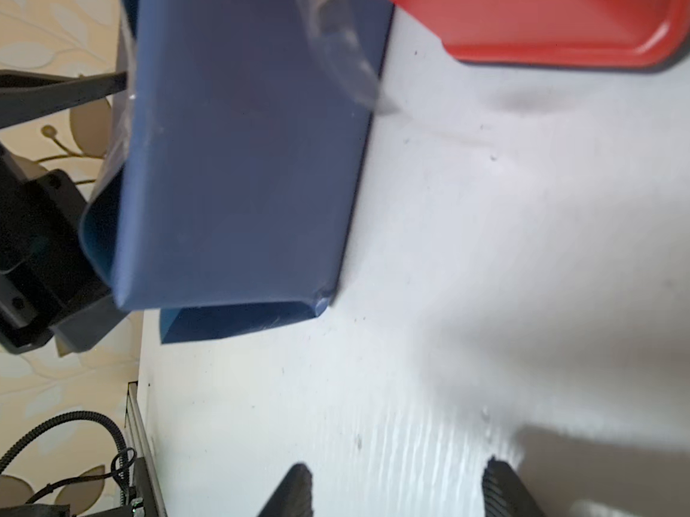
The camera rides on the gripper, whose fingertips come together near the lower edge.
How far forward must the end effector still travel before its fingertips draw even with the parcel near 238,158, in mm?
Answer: 63 millimetres
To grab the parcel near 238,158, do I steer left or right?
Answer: left
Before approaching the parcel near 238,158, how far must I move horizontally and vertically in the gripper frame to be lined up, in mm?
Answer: left 49 millimetres, up 58 millimetres
